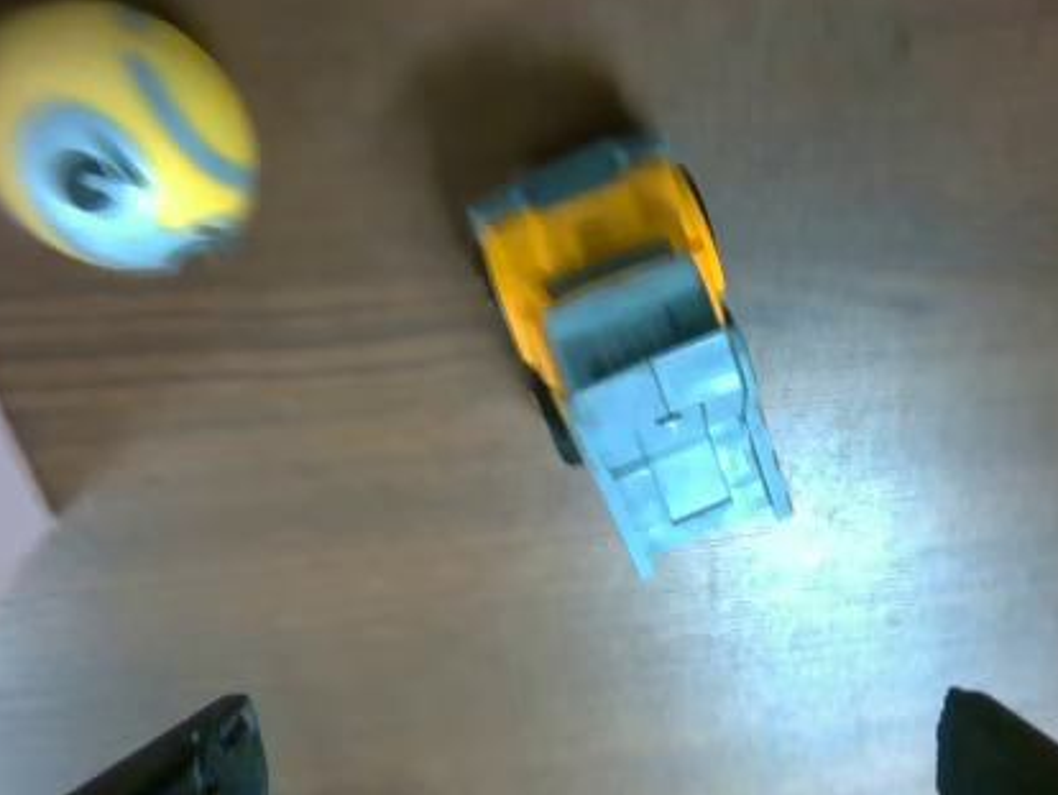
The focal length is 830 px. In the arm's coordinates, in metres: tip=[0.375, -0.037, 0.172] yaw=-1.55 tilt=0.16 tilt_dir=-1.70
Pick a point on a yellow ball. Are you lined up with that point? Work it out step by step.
Yellow ball: pixel (108, 129)
Going straight down, the gripper lands at: (493, 301)
Gap right in the image ≈ -0.080 m
Gap up in the image ≈ 0.056 m
Image right, in the arm's axes = (cos(yaw), sin(yaw)) = (cos(-1.55), sin(-1.55)) = (0.021, -1.000)
Image up, in the arm's axes = (-sin(yaw), cos(yaw)) = (1.000, 0.021)
Move = gap right × image right + gap up × image up = -0.080 × (0.021, -1.000) + 0.056 × (1.000, 0.021) = (0.054, 0.081) m
Goal = tip + move = (0.375, -0.037) + (0.054, 0.081) = (0.429, 0.044) m
Distance to move = √(0.054² + 0.081²) = 0.097 m
Lined up (within 0.02 m)? 0.097 ≥ 0.02, so no
